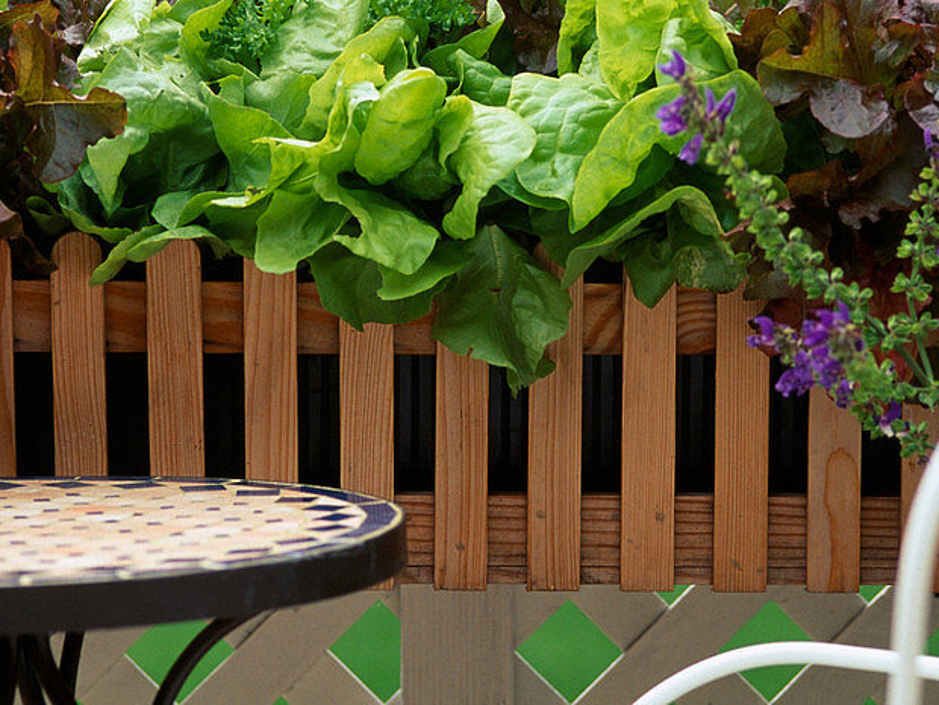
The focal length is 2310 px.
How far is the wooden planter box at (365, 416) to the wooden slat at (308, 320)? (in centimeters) 7.1 centimeters
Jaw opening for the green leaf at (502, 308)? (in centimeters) 8.4 centimeters
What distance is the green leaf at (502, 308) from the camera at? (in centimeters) 142.7 centimeters
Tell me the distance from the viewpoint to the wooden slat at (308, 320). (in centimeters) 148.0 centimeters
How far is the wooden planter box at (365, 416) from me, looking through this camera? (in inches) 57.9 inches
